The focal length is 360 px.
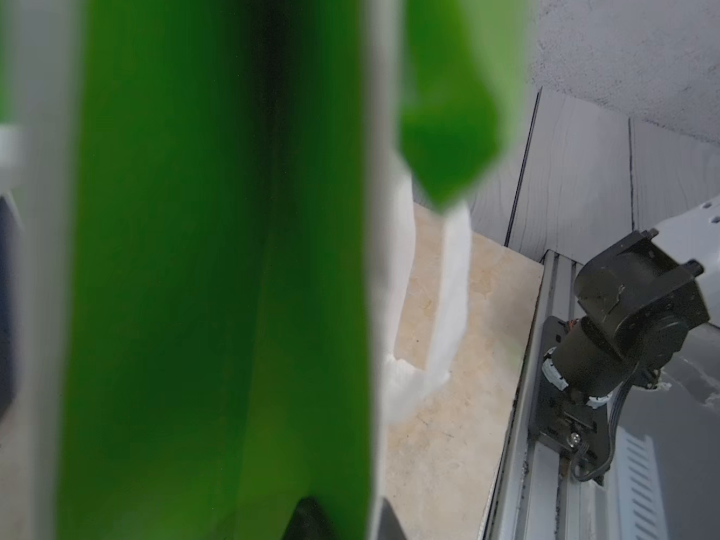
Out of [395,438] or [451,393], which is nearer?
[395,438]

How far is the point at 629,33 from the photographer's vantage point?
20.37 inches

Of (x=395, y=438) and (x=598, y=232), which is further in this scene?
(x=598, y=232)

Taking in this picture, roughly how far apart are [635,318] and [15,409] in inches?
17.64

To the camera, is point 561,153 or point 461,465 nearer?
point 461,465

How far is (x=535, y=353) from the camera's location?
430mm

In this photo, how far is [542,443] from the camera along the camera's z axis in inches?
13.35

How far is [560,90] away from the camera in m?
0.574

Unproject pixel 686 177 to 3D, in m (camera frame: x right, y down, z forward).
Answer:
(0.449, -0.119, 0.549)

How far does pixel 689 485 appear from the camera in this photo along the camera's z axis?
0.351 m

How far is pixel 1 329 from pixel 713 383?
74.5 cm

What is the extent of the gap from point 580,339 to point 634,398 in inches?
5.15

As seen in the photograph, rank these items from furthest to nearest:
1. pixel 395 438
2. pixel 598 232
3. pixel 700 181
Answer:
1. pixel 598 232
2. pixel 700 181
3. pixel 395 438

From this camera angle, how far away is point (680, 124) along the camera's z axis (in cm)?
53.1

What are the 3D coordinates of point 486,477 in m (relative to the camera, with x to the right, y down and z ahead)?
(0.104, 0.162, 0.297)

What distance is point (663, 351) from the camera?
1.022 feet

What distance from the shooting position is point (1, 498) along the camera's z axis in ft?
0.585

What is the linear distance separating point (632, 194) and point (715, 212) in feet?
1.036

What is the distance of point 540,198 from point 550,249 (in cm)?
8.8

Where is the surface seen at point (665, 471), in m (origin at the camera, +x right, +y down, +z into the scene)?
(0.290, 0.181, 0.355)

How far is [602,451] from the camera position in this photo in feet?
1.099

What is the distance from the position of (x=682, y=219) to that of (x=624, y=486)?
219 millimetres

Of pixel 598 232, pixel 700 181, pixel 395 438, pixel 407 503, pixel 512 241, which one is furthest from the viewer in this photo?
pixel 512 241
